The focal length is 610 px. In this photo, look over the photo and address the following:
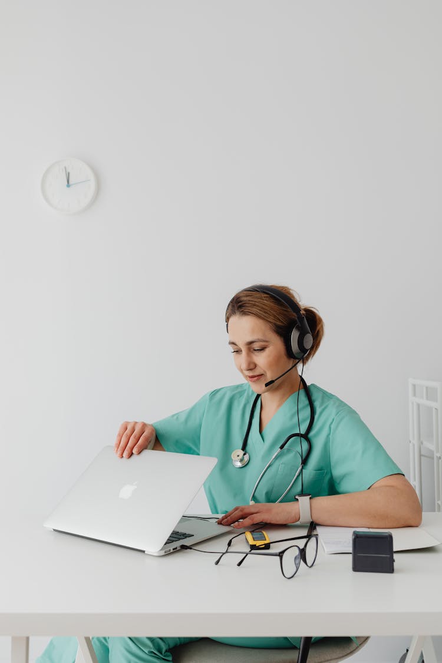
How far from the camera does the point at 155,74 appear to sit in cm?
226

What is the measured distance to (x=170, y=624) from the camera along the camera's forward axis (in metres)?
0.73

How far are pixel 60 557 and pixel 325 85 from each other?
1.88m

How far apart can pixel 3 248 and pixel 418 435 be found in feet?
5.31

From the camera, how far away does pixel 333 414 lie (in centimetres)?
128

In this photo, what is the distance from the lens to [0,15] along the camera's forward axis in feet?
7.45

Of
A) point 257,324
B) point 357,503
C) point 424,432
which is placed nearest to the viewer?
point 357,503

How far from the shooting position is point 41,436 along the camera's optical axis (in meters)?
2.23

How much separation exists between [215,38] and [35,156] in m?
0.79

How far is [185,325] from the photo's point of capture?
2232 mm

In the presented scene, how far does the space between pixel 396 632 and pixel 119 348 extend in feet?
5.41

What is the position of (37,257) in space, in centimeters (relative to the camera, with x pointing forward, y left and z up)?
(226, 68, 27)

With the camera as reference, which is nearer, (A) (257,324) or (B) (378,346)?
(A) (257,324)

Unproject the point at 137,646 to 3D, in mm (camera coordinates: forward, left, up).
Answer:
(963, 131, -495)

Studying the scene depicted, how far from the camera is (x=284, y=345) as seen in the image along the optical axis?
4.42ft

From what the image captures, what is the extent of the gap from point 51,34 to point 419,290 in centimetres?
164

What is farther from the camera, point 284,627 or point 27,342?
point 27,342

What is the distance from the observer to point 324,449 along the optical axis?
4.16 feet

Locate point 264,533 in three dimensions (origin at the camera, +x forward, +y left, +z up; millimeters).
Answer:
(1036, -74, -342)

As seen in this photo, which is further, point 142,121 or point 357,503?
point 142,121

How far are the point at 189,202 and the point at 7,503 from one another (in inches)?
50.5

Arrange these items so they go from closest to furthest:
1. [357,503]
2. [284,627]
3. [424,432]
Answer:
[284,627] < [357,503] < [424,432]

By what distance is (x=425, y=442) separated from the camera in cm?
204
